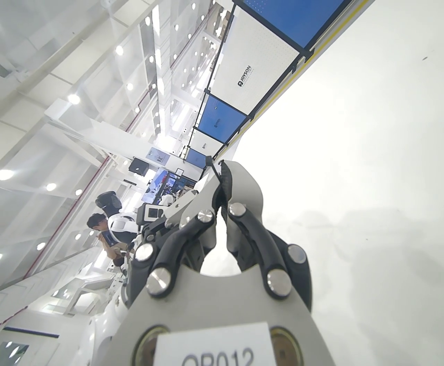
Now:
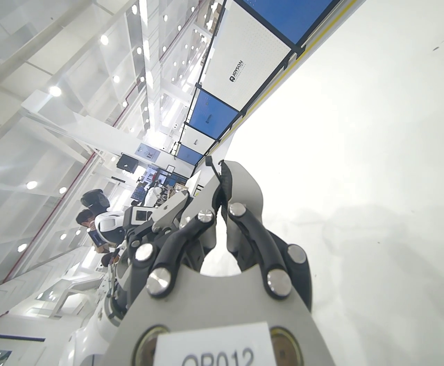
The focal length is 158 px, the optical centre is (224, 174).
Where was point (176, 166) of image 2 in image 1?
[185, 169]
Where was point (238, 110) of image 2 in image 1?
[246, 114]
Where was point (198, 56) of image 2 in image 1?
[207, 62]
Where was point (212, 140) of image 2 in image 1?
[220, 144]
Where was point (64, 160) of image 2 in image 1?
[81, 164]
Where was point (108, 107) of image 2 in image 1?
[122, 113]
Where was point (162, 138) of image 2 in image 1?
[172, 142]
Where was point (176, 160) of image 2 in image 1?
[185, 164]
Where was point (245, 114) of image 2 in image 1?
[253, 118]
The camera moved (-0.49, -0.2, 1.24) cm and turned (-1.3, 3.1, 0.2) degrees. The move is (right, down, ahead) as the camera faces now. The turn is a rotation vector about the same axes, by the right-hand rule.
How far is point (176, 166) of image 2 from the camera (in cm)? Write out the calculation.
Match in image 1: (185, 169)
Lens distortion: small
With the camera's turn undone = (185, 169) rotated by (1.3, -3.1, -0.2) degrees = (176, 165)
Shift in y = 165 − 166 = -1 px, too small to triangulate
Depth by eye ≈ 508.1 cm
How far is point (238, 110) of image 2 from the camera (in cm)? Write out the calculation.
Match in image 1: (246, 114)
Lens distortion: small
With the camera's turn undone = (246, 114) rotated by (1.3, -3.1, -0.2) degrees = (237, 110)
Shift in x = 237 − 238 = -1 px, too small to triangulate
Depth by eye ≈ 318.1 cm
